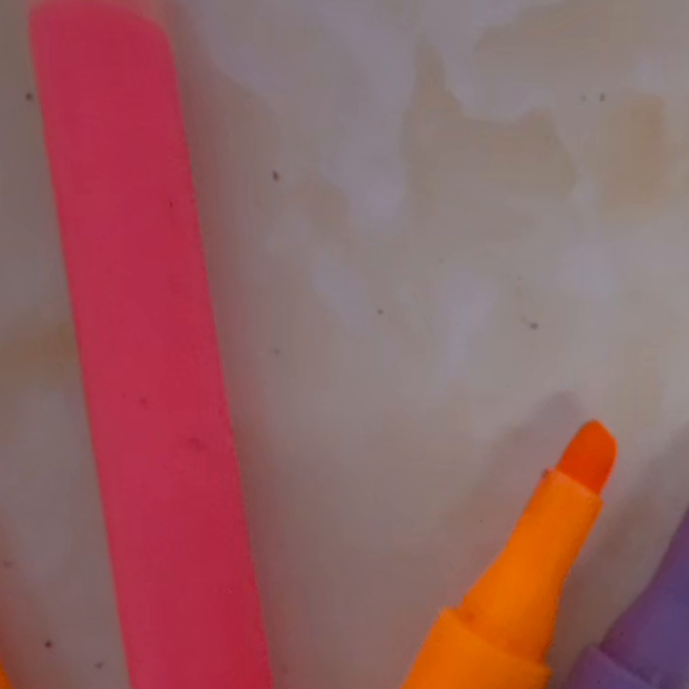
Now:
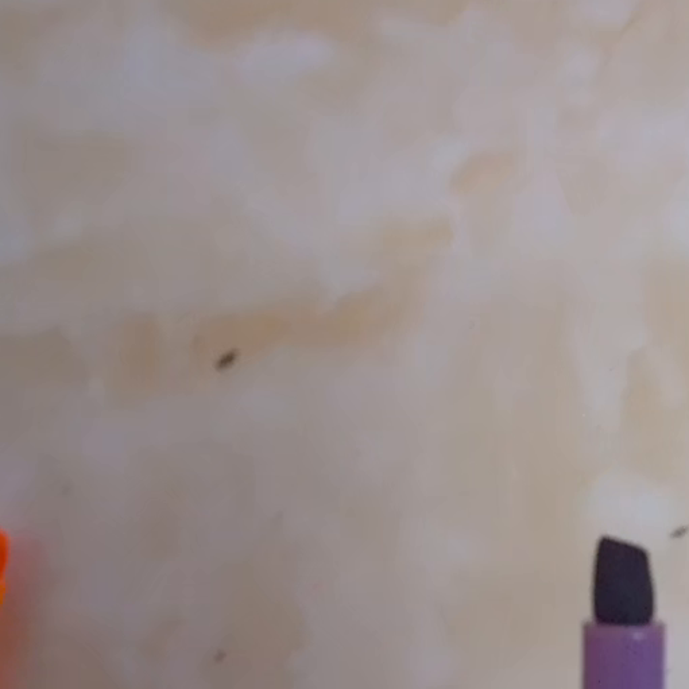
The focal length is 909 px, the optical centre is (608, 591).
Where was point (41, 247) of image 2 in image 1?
[533, 8]
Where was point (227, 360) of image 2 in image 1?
out of view
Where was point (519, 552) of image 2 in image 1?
out of view
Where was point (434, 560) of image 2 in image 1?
out of view
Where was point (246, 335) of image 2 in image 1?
out of view
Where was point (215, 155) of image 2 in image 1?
out of view
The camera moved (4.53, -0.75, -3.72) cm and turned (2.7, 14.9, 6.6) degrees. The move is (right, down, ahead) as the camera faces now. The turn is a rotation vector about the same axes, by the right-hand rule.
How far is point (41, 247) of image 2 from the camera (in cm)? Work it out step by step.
Match in image 1: (533, 8)
Lens distortion: small, but non-square pixels can throw off triangulation
Estimated depth ≈ 14.5 cm
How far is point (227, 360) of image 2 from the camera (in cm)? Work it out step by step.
Match in image 1: out of view, so can't triangulate
Estimated depth ≈ 15.1 cm
